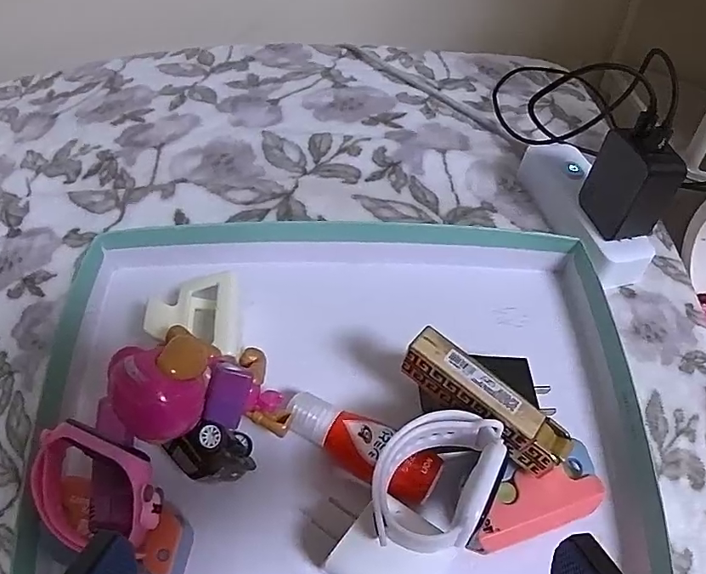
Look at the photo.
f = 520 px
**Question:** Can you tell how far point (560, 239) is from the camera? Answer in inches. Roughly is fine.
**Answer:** ~12 in

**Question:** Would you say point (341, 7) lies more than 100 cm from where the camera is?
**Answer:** No

